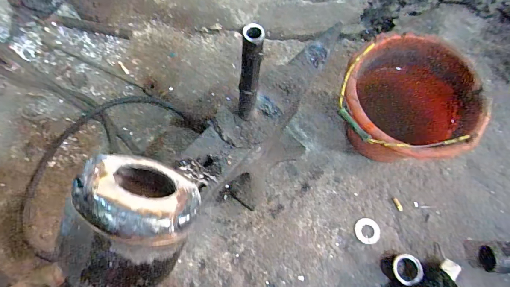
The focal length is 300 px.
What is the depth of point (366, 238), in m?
0.683
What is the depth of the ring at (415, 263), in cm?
62.8
